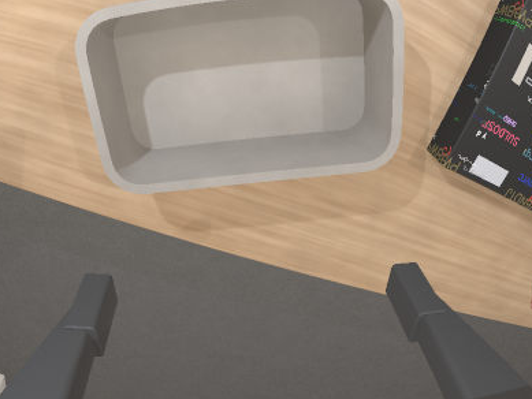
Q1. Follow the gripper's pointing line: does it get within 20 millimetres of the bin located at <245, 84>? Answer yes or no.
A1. no

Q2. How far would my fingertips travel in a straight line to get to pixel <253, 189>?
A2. about 149 millimetres

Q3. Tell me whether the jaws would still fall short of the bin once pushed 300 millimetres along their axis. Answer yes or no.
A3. no

